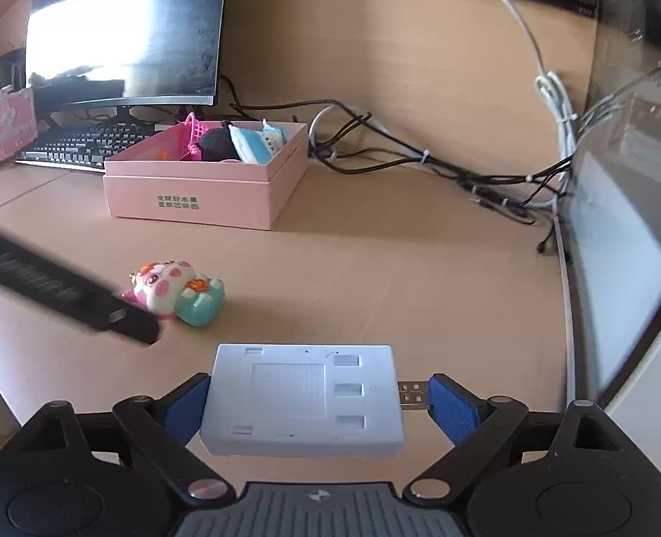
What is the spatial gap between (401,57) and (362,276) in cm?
37.2

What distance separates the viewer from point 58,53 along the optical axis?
0.606 m

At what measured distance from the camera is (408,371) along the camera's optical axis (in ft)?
0.756

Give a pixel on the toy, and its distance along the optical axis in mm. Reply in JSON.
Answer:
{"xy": [172, 292], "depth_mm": 235}

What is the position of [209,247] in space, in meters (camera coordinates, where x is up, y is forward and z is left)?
(0.020, 0.340, 0.113)

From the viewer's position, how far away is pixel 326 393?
125 mm

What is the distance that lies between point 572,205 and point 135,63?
2.381 feet

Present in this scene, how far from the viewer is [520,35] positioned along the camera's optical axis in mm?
391

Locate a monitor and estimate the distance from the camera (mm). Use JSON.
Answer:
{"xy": [127, 34], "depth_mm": 525}

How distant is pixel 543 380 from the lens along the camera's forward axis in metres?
0.225

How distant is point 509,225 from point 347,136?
0.298m

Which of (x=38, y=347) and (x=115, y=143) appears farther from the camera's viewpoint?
(x=115, y=143)

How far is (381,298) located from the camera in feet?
0.962

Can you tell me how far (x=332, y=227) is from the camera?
385mm

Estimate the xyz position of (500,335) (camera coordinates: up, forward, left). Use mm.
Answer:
(-49, 263, -129)

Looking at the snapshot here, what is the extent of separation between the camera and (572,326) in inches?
9.38

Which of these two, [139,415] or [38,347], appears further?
[38,347]

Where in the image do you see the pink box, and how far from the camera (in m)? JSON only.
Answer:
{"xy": [192, 200], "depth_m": 0.362}

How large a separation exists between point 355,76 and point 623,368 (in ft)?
1.772

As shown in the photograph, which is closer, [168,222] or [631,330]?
[631,330]

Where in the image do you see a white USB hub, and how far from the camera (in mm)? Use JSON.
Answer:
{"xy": [304, 403], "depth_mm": 121}
